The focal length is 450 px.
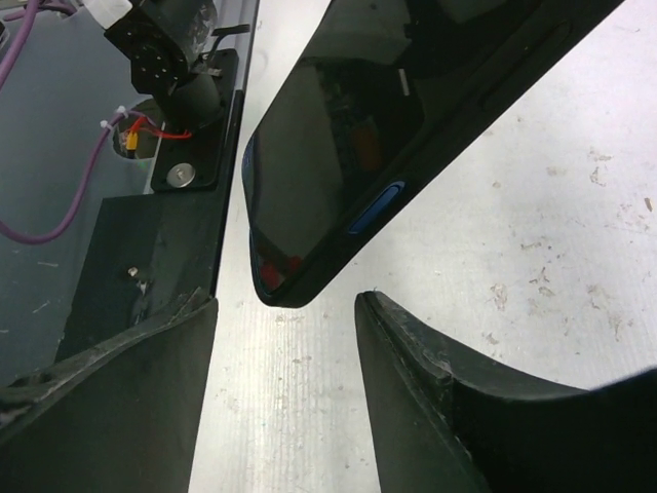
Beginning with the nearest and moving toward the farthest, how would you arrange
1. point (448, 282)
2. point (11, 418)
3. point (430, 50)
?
1. point (11, 418)
2. point (430, 50)
3. point (448, 282)

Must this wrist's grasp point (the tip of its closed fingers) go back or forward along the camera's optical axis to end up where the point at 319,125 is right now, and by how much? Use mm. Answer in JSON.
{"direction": "back", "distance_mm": 21}

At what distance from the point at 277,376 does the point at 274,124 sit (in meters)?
0.231

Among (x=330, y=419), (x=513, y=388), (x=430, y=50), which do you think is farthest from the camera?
(x=330, y=419)

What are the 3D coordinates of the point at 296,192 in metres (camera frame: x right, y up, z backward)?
(-0.010, 0.016, -0.132)

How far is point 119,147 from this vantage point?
47.5 cm

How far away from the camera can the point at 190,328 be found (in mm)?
113

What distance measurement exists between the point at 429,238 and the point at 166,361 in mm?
307

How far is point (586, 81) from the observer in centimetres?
43.1

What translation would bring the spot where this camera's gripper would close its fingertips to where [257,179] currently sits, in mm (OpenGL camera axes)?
(-10, 42, -8)

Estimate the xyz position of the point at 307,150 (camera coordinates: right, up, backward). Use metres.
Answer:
(-0.006, 0.028, -0.131)

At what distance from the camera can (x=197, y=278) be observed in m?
0.385

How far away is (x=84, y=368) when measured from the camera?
78mm

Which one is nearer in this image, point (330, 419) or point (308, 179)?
point (308, 179)

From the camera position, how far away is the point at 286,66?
504mm

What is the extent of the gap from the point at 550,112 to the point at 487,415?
432 mm

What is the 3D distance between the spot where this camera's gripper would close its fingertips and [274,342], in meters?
0.210

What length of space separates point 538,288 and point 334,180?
278mm

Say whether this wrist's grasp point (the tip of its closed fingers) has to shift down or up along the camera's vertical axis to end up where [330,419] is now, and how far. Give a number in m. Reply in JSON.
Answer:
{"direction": "down", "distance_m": 0.105}

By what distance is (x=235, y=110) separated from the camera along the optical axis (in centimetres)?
47.8

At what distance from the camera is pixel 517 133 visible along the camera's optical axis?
1.356 feet

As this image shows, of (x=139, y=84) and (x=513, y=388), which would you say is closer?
(x=513, y=388)

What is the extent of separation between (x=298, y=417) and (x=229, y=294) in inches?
4.62

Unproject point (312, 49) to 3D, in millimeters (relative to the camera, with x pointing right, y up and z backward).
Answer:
(-5, 63, -142)

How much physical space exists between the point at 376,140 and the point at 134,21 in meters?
0.323

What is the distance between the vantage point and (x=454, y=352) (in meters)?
0.094
